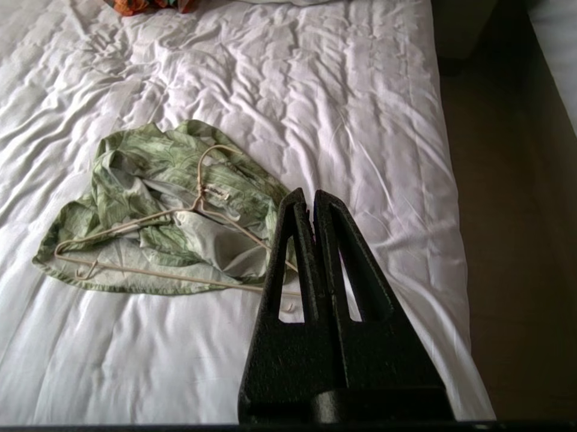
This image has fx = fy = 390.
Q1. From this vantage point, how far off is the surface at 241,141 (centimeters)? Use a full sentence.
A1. In this image, the depth of the surface at 241,141 is roughly 73.8 cm.

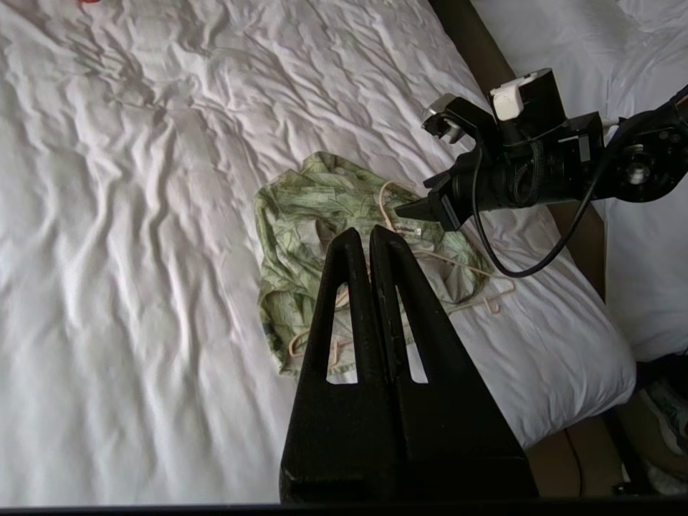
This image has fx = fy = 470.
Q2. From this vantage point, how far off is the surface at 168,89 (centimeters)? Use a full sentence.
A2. In this image, the depth of the surface at 168,89 is roughly 74.4 cm.

